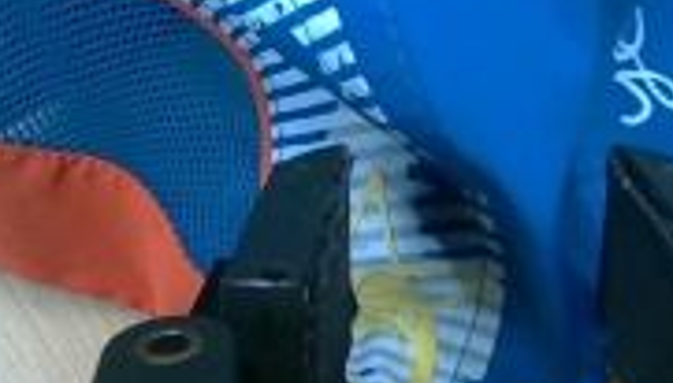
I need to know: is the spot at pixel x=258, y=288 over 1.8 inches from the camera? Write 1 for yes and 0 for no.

1

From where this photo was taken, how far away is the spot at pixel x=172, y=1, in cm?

12.5 centimeters

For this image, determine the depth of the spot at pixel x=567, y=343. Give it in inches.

3.6 inches

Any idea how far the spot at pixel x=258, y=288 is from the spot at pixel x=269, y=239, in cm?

0.8 centimeters

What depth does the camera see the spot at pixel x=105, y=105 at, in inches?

5.9 inches

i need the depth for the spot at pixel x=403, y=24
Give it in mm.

97 millimeters

